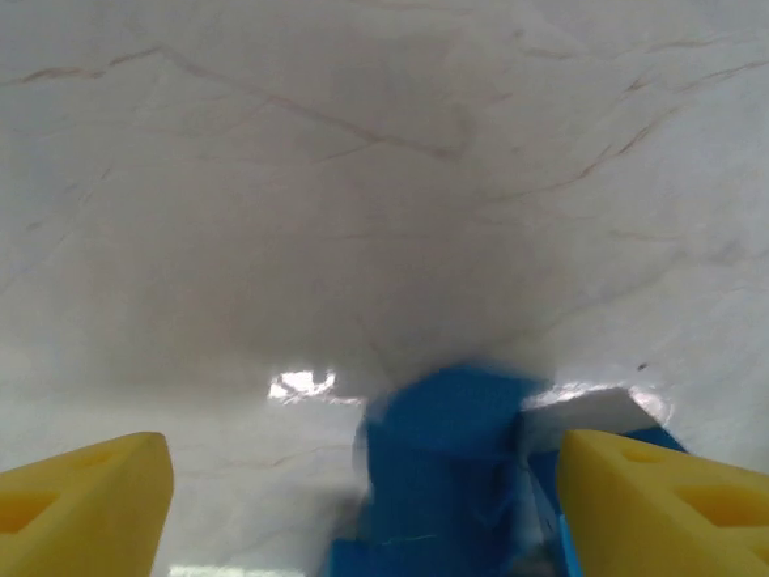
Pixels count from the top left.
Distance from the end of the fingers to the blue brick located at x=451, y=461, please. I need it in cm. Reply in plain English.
The separation between the fingertips and the blue brick located at x=451, y=461 measures 3.4 centimetres.

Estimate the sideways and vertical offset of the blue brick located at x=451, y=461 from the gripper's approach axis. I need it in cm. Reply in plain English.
The sideways and vertical offset from the gripper's axis to the blue brick located at x=451, y=461 is 2.1 centimetres right and 2.0 centimetres down.

